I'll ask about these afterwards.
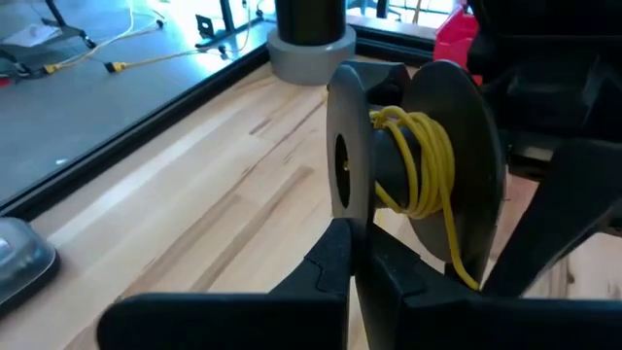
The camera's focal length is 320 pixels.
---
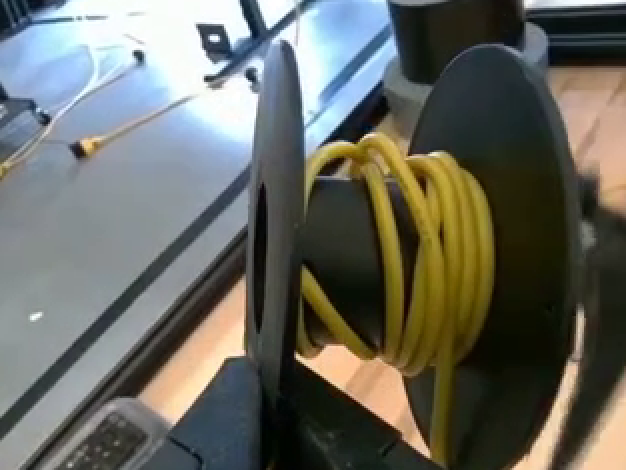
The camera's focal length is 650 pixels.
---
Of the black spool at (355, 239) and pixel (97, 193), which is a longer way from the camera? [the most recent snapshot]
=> pixel (97, 193)
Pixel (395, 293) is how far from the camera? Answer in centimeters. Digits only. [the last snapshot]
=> 11.6
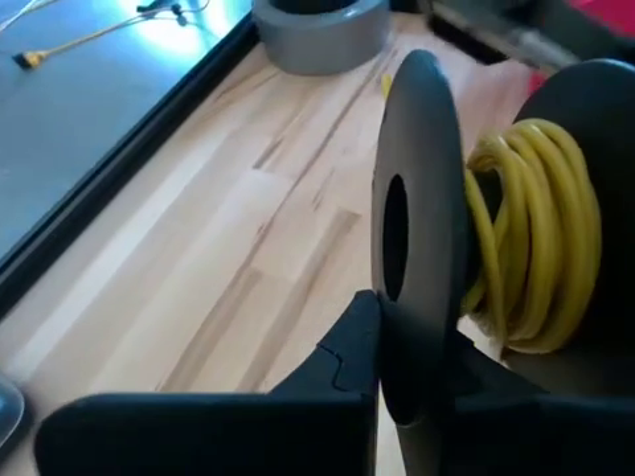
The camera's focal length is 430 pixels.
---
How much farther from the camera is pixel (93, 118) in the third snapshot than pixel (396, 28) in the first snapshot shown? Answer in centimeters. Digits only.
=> 137.8
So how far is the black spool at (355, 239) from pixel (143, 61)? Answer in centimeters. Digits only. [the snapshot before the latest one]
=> 338.5
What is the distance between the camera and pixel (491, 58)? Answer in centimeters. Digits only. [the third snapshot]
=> 16.2
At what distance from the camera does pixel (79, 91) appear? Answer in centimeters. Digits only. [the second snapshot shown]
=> 315.0
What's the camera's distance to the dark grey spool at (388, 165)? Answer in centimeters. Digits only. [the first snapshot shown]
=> 11.3
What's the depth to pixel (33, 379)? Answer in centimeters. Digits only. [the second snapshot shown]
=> 165.1
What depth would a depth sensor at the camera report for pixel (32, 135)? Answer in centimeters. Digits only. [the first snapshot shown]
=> 167.1
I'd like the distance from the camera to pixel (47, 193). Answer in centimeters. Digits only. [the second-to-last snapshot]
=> 247.5
